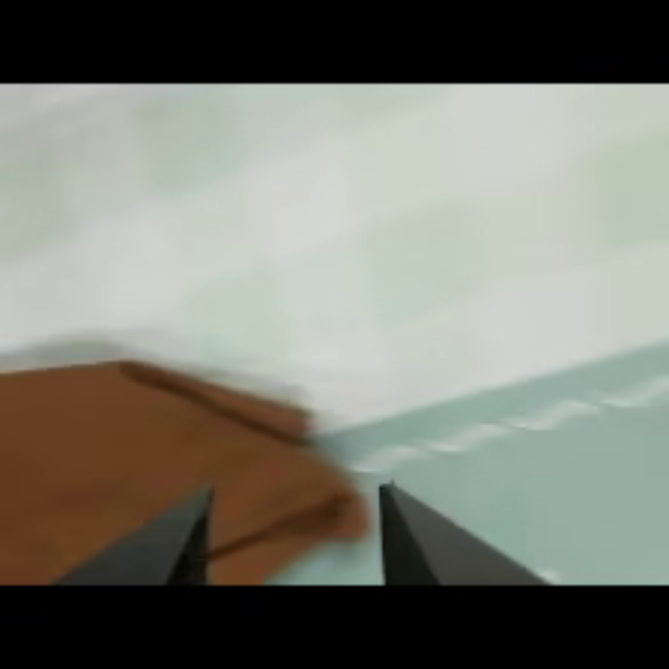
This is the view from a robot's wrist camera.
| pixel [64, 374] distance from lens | 13.2 inches. |
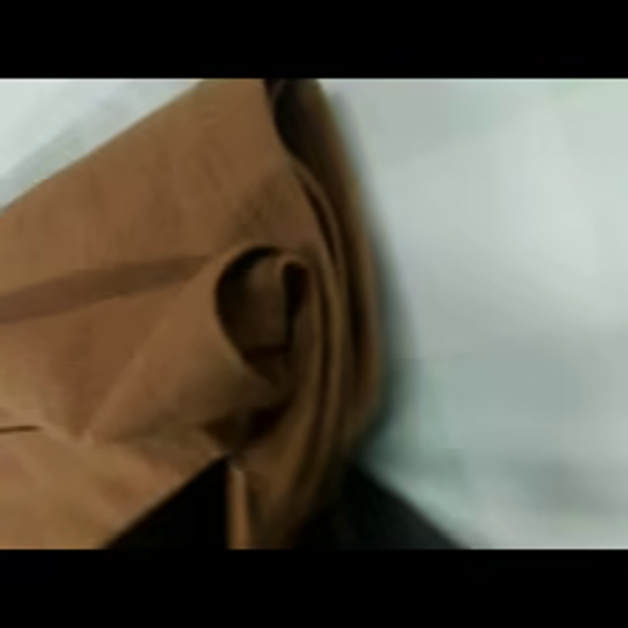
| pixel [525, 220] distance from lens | 5.0 inches. |
